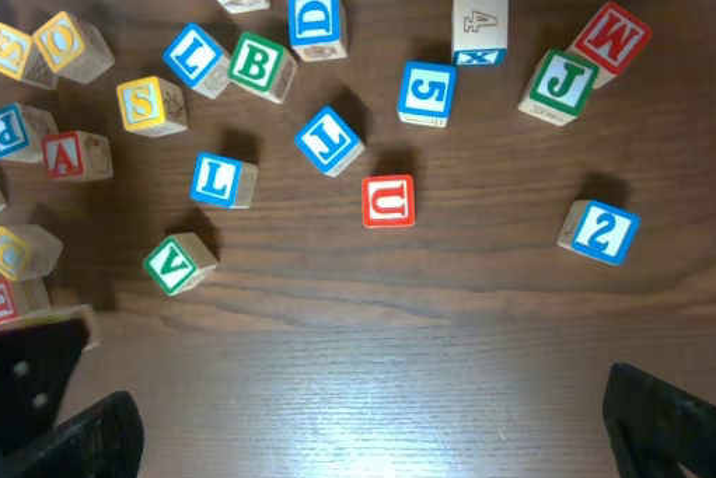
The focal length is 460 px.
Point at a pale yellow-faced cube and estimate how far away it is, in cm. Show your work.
Position in the image: (70, 42)
Opposite edges: (51, 67), (97, 30)
Size in the image = sqrt((97 - 51)^2 + (67 - 30)^2) = 59 px
True size ≈ 4.0 cm
Depth = focal length * true size / size in the image = 460 * 4.0 / 59 = 31.2 cm
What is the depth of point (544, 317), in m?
0.293
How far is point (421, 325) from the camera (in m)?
0.306
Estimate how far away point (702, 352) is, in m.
0.280
